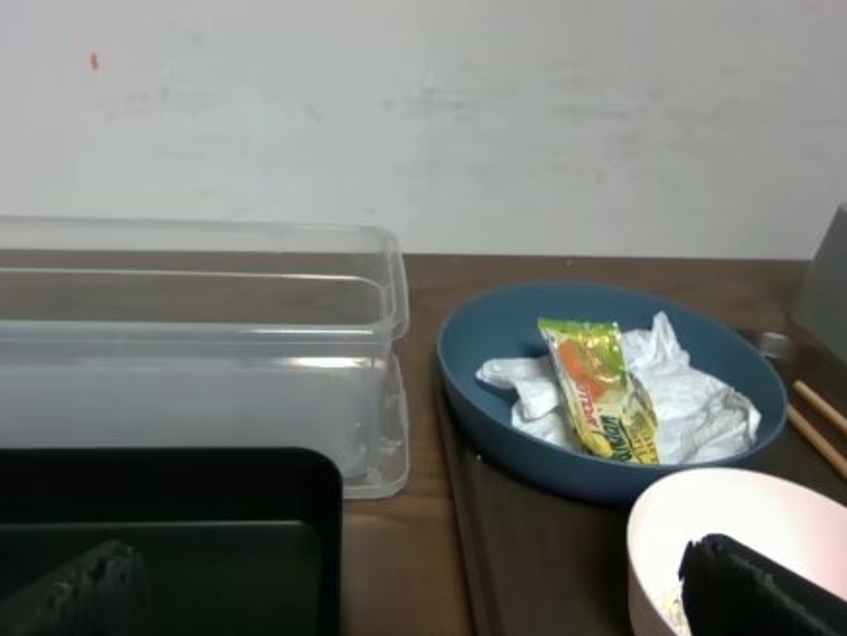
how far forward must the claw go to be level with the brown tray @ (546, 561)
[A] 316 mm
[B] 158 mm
[B] 158 mm
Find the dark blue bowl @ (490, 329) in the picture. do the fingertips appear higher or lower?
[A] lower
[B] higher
[A] lower
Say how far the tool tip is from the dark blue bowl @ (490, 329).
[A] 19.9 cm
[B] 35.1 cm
[B] 35.1 cm
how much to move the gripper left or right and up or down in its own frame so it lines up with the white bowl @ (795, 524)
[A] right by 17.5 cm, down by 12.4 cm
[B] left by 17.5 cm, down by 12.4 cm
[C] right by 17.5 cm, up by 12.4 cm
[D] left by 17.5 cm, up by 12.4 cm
[A] right by 17.5 cm, down by 12.4 cm
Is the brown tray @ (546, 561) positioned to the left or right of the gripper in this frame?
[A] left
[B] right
[B] right
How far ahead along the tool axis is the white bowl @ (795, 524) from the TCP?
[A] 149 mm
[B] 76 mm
[A] 149 mm
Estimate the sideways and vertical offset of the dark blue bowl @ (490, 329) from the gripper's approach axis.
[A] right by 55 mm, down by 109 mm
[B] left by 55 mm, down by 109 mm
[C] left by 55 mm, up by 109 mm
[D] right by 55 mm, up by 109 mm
[A] right by 55 mm, down by 109 mm
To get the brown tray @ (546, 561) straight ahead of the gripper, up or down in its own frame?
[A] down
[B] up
[A] down
